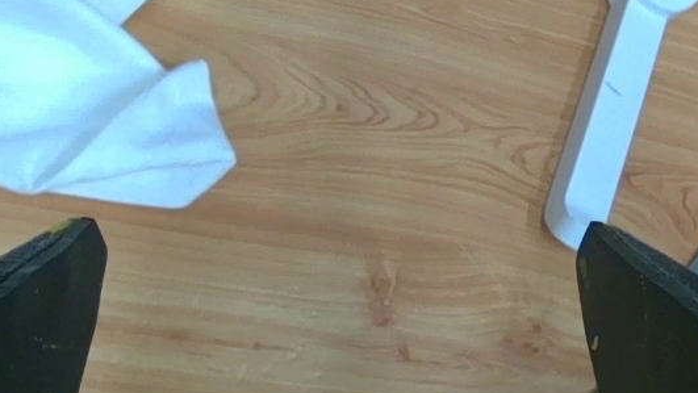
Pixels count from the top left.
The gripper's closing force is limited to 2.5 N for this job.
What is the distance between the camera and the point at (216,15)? roughly 436 millimetres
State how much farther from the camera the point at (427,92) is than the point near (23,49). roughly 92 millimetres
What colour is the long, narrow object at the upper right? The long, narrow object is white.
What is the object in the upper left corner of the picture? A piece of folded cloth
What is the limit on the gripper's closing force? The closing force is limited to 2.5 N.
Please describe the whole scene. A wooden-looking surface with visible grain fills most of the view. A white cloth lies at the upper left, and a long white plastic-looking object lies at the upper right. Two dark gripper fingers reach in from the lower left and lower right.
